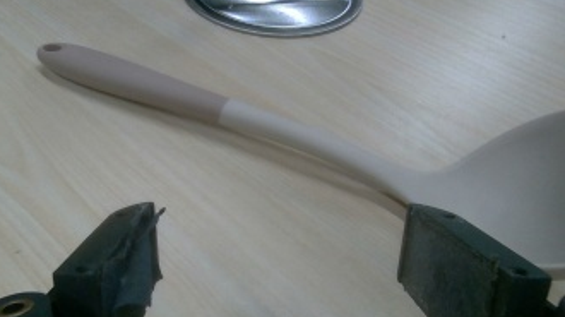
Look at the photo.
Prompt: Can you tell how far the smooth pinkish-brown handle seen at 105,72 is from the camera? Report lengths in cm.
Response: 21.5 cm

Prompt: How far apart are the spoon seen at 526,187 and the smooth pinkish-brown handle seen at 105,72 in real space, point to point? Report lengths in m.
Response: 0.228 m

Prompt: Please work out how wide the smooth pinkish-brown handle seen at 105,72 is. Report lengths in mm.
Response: 21 mm

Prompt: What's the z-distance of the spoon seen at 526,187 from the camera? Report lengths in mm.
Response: 175 mm

